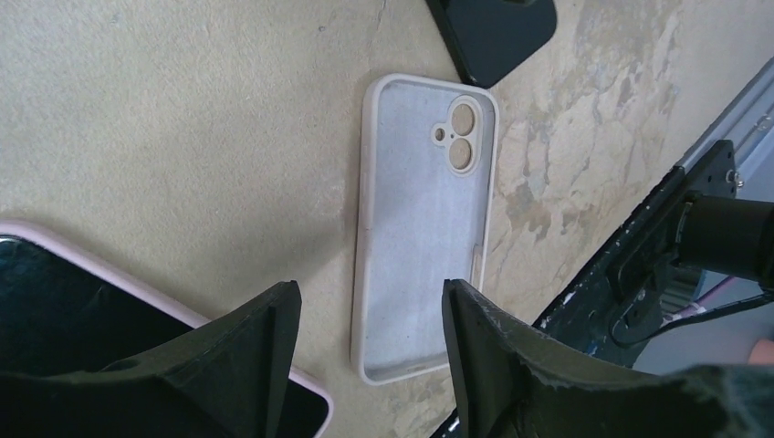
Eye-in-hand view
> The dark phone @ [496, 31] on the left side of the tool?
no
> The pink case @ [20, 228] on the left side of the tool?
yes
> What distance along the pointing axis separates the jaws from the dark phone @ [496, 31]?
0.125m
